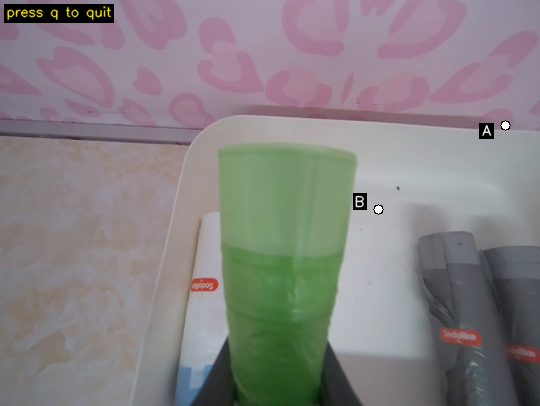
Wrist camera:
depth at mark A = 26.9cm
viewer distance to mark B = 25.1cm
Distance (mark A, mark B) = 19.2cm
